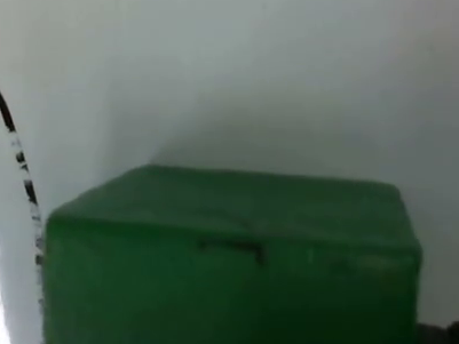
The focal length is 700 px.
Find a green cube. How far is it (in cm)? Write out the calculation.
Location: (229, 308)
Endpoints: (46, 302), (416, 302)
Size in the image = 416 - 46 = 370 px
Physical size ≈ 4.9 cm
Distance from the camera = focal length · physical size / size in the image = 700 · 4.9 / 370 = 9.3 cm
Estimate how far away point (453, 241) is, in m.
0.130
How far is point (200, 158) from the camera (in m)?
0.140
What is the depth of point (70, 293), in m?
0.097
